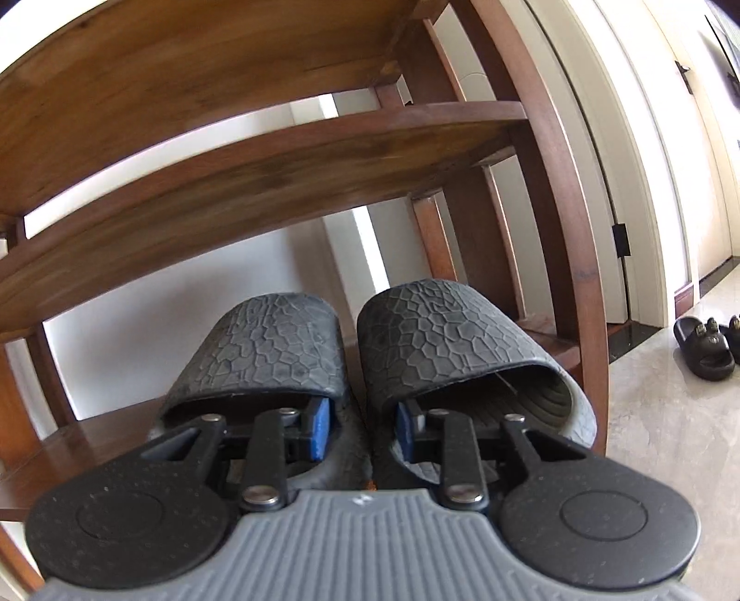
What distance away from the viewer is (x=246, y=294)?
20.06 inches

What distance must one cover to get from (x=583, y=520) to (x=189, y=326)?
0.555 meters

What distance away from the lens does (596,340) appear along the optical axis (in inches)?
8.49

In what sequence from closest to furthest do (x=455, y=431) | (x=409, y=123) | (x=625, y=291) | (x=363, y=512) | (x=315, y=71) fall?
(x=363, y=512), (x=455, y=431), (x=409, y=123), (x=315, y=71), (x=625, y=291)

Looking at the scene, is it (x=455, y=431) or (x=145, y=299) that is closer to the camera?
(x=455, y=431)

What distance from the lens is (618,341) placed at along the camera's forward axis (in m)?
0.758

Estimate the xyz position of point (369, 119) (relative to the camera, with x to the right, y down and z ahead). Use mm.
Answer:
(0, -116, 180)

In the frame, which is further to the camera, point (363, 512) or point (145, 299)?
point (145, 299)

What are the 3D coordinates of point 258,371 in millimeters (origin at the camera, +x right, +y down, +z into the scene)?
(-36, 18, 106)

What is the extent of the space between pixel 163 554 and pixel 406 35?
0.469 meters

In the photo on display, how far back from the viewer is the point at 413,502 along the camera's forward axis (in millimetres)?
54

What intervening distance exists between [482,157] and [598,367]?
0.210 metres

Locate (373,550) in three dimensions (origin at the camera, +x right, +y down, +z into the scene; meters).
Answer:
(0.001, 0.035, 0.043)

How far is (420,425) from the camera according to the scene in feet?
0.305

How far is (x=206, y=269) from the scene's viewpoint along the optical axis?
1.609ft

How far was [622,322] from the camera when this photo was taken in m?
0.840

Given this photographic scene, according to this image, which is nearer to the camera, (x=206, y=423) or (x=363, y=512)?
(x=363, y=512)

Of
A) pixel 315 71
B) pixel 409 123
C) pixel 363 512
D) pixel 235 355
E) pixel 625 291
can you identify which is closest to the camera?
pixel 363 512

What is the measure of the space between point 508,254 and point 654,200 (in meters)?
0.752

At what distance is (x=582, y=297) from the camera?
0.676 ft

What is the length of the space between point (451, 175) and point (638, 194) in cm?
72.6

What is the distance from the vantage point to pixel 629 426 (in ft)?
1.433

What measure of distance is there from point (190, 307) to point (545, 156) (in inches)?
20.02
